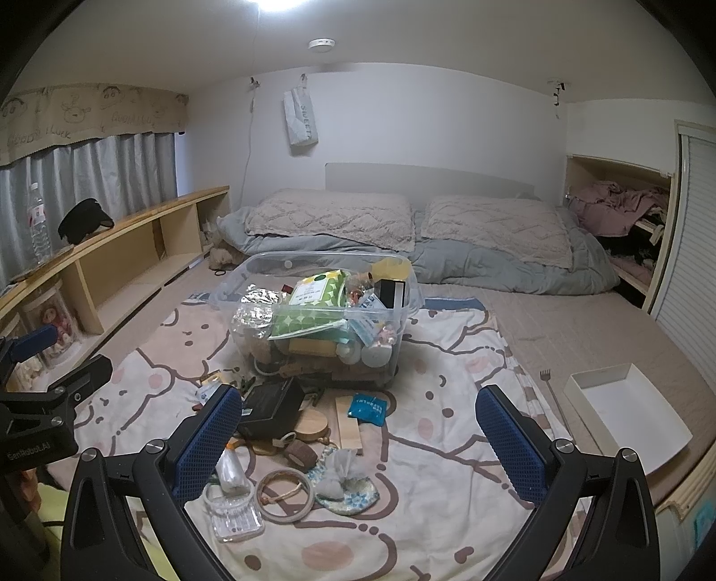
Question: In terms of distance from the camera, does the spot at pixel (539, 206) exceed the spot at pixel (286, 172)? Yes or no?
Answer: No.

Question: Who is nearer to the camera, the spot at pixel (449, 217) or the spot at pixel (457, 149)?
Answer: spot at pixel (449, 217)

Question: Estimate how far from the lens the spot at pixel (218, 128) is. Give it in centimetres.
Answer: 114.4

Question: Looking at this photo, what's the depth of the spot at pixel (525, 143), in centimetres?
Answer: 112.7

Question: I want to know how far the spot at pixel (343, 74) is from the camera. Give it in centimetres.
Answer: 101.8

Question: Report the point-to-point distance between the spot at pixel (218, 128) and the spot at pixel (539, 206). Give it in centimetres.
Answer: 171.9

